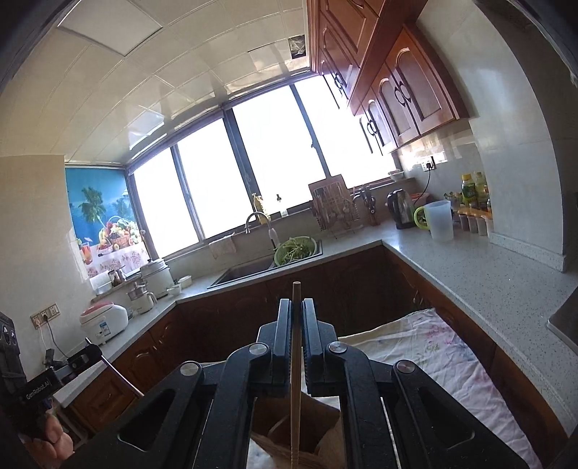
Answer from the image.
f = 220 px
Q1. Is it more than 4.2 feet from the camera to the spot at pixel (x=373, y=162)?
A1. Yes

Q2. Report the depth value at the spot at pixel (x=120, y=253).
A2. 5.5 feet

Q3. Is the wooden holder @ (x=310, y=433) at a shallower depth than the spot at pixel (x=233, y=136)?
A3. Yes

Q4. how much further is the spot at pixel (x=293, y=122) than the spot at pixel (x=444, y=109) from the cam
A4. 4.1 feet

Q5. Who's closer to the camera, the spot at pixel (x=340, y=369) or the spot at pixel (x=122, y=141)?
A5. The spot at pixel (x=340, y=369)

